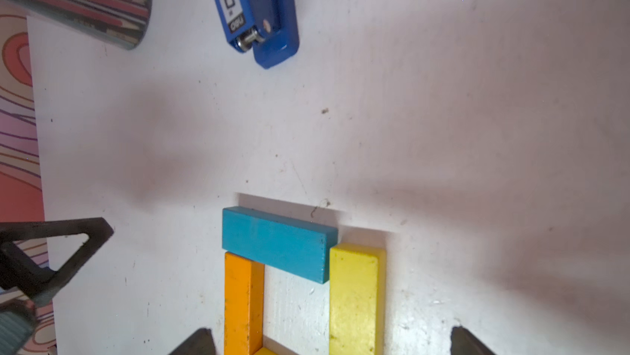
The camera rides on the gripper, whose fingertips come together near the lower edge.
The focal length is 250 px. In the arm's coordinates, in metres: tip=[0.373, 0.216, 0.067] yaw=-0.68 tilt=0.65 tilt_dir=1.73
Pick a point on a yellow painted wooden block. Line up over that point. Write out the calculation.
Yellow painted wooden block: at (357, 263)
Spot straight below the gripper: (380, 297)
Gap right in the image ≈ -0.012 m
Gap up in the image ≈ 0.016 m
Image right, in the arm's axes = (cos(yaw), sin(yaw)) = (cos(-0.68), sin(-0.68)) = (0.778, -0.629)
Image up, in the arm's axes = (-sin(yaw), cos(yaw)) = (0.629, 0.778)
Move = gap right × image right + gap up × image up = -0.012 × (0.778, -0.629) + 0.016 × (0.629, 0.778) = (0.001, 0.020) m
Goal = tip + move = (0.373, 0.216) + (0.001, 0.020) = (0.374, 0.236) m
Distance to move = √(0.001² + 0.020²) = 0.02002 m
Lined up to begin with (within 0.02 m)? 0.02002 ≥ 0.02, so no
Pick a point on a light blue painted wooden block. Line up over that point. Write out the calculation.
Light blue painted wooden block: at (287, 243)
Spot straight below the gripper: (380, 297)
Gap right in the image ≈ -0.060 m
Gap up in the image ≈ 0.021 m
Image right, in the arm's axes = (cos(yaw), sin(yaw)) = (cos(-0.68), sin(-0.68)) = (0.778, -0.629)
Image up, in the arm's axes = (-sin(yaw), cos(yaw)) = (0.629, 0.778)
Move = gap right × image right + gap up × image up = -0.060 × (0.778, -0.629) + 0.021 × (0.629, 0.778) = (-0.033, 0.054) m
Goal = tip + move = (0.373, 0.216) + (-0.033, 0.054) = (0.340, 0.270) m
Distance to move = √((-0.033)² + 0.054²) = 0.063 m
Lined up to begin with (within 0.02 m)? 0.063 ≥ 0.02, so no
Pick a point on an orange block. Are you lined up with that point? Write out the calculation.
Orange block: at (242, 271)
Spot straight below the gripper: (380, 297)
Gap right in the image ≈ -0.104 m
Gap up in the image ≈ -0.003 m
Image right, in the arm's axes = (cos(yaw), sin(yaw)) = (cos(-0.68), sin(-0.68)) = (0.778, -0.629)
Image up, in the arm's axes = (-sin(yaw), cos(yaw)) = (0.629, 0.778)
Move = gap right × image right + gap up × image up = -0.104 × (0.778, -0.629) + (-0.003) × (0.629, 0.778) = (-0.083, 0.063) m
Goal = tip + move = (0.373, 0.216) + (-0.083, 0.063) = (0.290, 0.279) m
Distance to move = √((-0.083)² + 0.063²) = 0.104 m
Lined up (within 0.02 m)? 0.104 ≥ 0.02, so no
